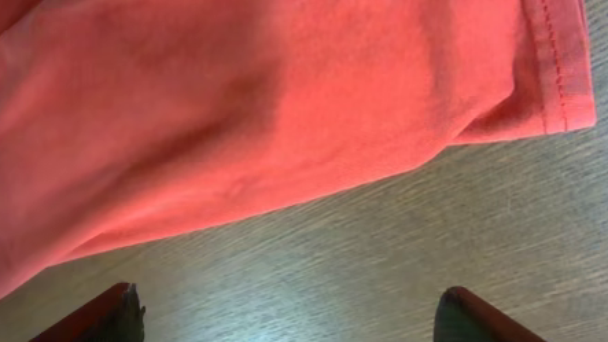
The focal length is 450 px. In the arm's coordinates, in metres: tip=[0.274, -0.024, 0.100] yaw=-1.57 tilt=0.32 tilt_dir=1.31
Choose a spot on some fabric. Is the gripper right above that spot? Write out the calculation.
Fabric: pixel (150, 67)
Spot straight below the gripper: (363, 151)
Gap right in the picture ~ -0.104 m
Gap up in the picture ~ 0.027 m
Picture right, in the arm's axes = (cos(yaw), sin(yaw)) = (cos(-1.57), sin(-1.57)) = (0.001, -1.000)
Picture up, in the arm's axes = (-sin(yaw), cos(yaw)) = (1.000, 0.001)
Move = gap right * picture right + gap up * picture up = -0.104 * (0.001, -1.000) + 0.027 * (1.000, 0.001) = (0.027, 0.104) m
Target = tip + move = (0.274, -0.024) + (0.027, 0.104) = (0.301, 0.080) m
Distance to move = sqrt(0.027**2 + 0.104**2) = 0.107 m
Lined up (within 0.02 m)? 0.107 >= 0.02, so no
